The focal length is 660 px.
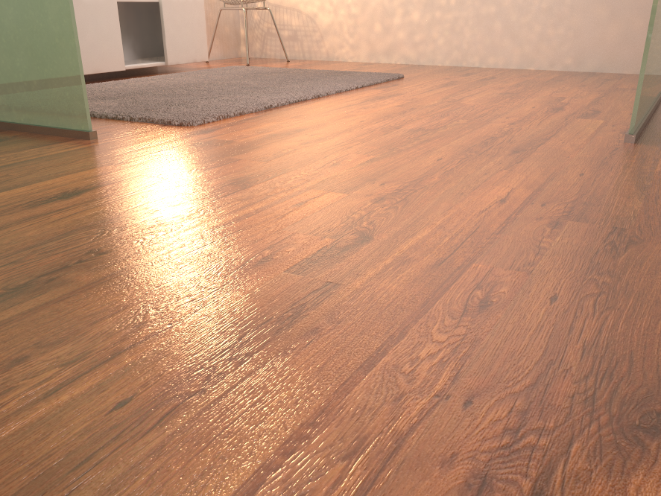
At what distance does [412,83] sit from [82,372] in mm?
3370

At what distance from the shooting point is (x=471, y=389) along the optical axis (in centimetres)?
77

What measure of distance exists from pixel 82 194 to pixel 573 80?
328 centimetres

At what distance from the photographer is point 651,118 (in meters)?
2.69

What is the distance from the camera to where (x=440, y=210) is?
4.81 ft

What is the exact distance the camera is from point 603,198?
156 cm

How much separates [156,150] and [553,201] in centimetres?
121

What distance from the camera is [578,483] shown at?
0.61 meters

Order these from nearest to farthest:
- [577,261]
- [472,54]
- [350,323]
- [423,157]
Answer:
1. [350,323]
2. [577,261]
3. [423,157]
4. [472,54]

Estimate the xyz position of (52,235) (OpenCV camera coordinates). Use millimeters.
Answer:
(-546, -23, 1305)

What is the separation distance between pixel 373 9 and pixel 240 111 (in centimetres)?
276

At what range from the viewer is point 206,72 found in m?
4.26

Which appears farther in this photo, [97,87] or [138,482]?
[97,87]

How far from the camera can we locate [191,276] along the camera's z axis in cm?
110

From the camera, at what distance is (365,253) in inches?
47.5

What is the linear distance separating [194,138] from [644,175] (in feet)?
4.58

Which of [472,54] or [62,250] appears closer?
[62,250]

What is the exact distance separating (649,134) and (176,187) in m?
1.67

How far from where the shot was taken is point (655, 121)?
2618mm

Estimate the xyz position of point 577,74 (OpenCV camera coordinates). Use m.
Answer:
(1.61, -1.13, 4.40)

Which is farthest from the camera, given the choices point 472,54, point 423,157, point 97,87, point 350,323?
point 472,54

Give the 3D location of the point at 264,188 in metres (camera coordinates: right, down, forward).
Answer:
(-0.16, -0.15, 1.65)

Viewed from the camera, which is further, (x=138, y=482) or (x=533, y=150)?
(x=533, y=150)
